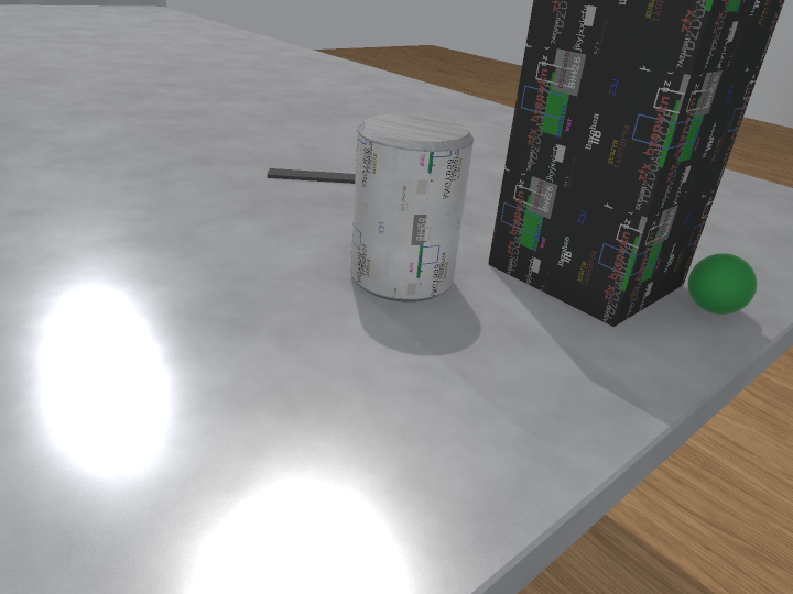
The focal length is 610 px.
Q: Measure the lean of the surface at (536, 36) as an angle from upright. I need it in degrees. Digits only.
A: 0
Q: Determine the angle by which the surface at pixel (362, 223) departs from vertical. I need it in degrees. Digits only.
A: 0
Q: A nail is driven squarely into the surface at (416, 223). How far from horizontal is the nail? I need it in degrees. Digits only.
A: 0
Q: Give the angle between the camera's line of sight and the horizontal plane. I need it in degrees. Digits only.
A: 30
